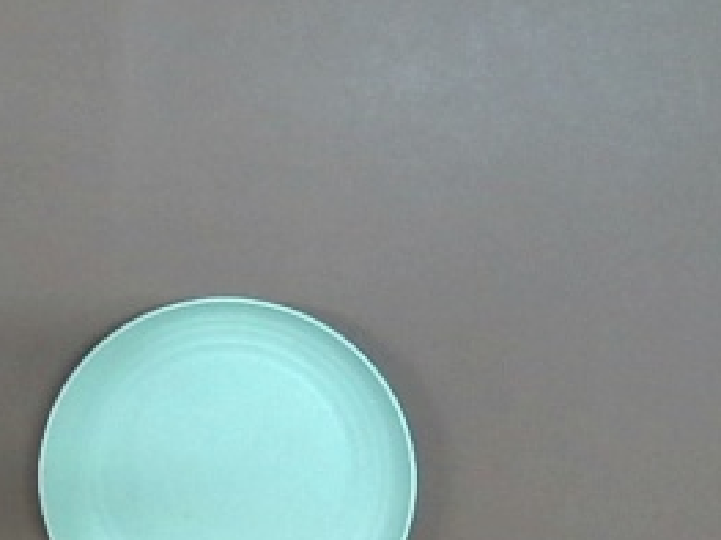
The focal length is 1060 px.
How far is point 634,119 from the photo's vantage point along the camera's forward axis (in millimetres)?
639

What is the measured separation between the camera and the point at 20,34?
610mm

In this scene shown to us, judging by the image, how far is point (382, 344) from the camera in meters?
0.640

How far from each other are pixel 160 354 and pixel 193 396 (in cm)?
3.2

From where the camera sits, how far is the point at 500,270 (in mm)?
641

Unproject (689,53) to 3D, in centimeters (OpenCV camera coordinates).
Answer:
(18.1, -11.9, 63.8)

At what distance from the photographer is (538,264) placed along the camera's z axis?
64.2 centimetres

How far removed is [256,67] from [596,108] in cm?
19.4

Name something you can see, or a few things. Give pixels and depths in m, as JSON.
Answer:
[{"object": "green plate", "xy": [228, 481], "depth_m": 0.634}]

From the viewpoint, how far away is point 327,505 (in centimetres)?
63.8

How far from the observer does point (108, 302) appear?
2.056 feet

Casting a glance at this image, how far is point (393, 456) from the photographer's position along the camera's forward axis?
2.067 ft

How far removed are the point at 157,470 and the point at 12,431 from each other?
9.4cm

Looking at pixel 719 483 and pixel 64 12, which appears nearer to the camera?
pixel 64 12

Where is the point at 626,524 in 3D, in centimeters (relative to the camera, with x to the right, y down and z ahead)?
(16.1, 15.7, 66.0)

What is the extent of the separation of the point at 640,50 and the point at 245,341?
276 mm
